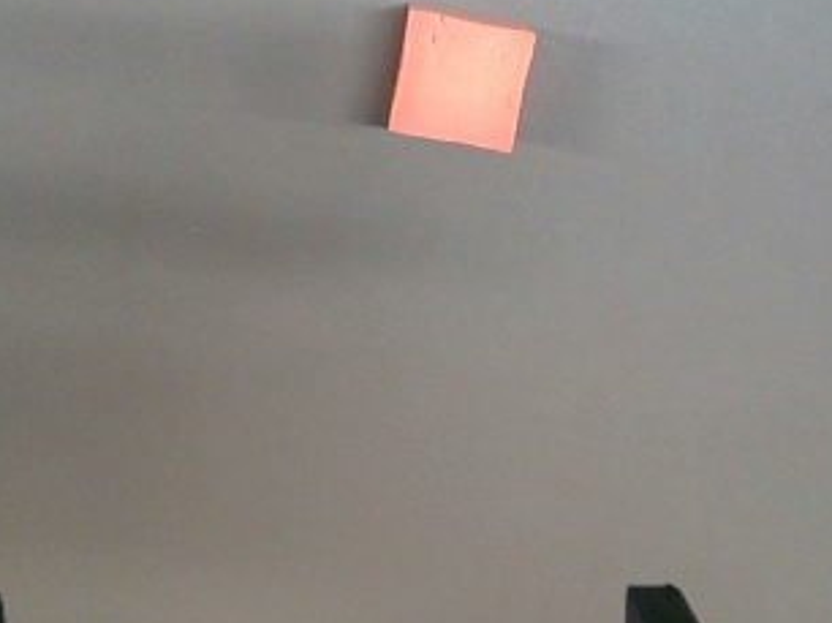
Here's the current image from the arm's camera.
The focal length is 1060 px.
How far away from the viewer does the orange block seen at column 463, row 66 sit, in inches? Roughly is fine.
20 inches.
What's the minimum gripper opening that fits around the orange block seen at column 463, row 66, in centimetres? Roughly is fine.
6 centimetres.
